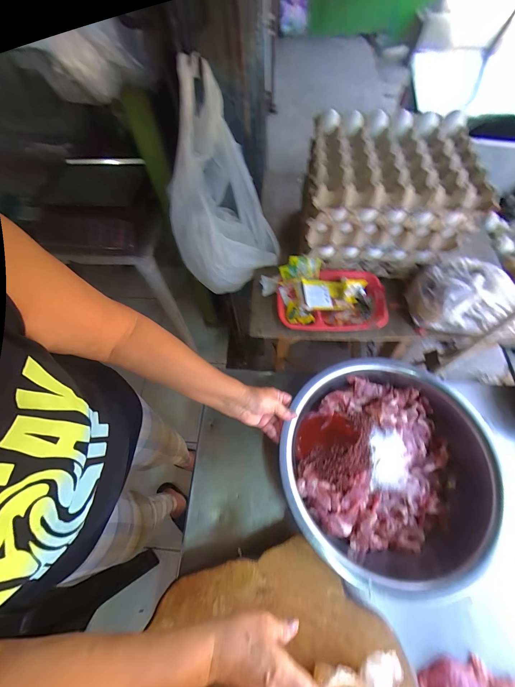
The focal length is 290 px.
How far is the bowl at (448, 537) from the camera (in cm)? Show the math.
Edges: (390, 360), (391, 597)
Real size ≈ 44.7 cm
Size in pixels = √((391 - 390)² + (597 - 360)²) = 237 px
Depth = focal length · real size / size in pixels = 290 · 44.7 / 237 = 54.7 cm
